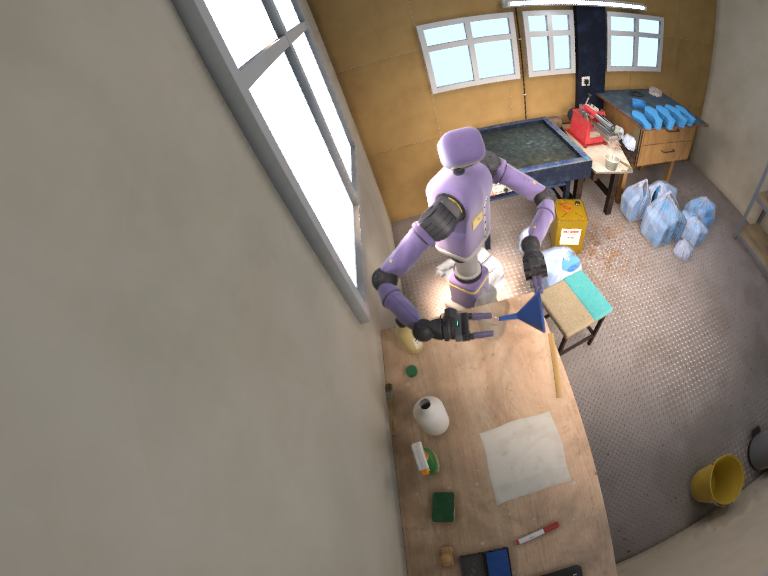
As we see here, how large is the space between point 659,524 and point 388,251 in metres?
2.468

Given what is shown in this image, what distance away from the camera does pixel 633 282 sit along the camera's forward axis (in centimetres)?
194.6

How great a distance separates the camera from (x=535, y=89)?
2.030 metres

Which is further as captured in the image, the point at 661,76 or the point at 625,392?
the point at 661,76

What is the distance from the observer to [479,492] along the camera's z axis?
0.835 meters

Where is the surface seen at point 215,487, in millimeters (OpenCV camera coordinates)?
(-170, 202, 263)

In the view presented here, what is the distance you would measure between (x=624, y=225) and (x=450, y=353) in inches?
88.04

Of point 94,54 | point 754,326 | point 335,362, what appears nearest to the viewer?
point 94,54

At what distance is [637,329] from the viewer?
5.740 ft

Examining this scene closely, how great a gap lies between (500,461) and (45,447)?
104.3 cm

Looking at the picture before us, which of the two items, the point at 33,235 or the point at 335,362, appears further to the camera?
the point at 335,362

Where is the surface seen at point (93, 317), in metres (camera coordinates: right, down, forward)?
(-0.227, 0.023, 0.188)

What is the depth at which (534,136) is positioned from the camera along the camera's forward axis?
2108mm

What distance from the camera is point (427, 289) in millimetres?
2435

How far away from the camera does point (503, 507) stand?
0.785m

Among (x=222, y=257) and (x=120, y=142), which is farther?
(x=222, y=257)

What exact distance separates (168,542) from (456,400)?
0.969m

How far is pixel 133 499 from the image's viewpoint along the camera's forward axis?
16.8 centimetres

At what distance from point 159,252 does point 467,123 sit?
2.486 metres

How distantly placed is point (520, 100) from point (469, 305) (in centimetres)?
179.1

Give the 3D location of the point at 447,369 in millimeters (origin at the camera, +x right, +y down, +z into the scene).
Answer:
(220, 282, 1111)

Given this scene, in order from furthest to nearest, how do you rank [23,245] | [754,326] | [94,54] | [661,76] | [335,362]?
[661,76], [754,326], [335,362], [94,54], [23,245]

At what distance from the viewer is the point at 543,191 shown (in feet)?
3.331
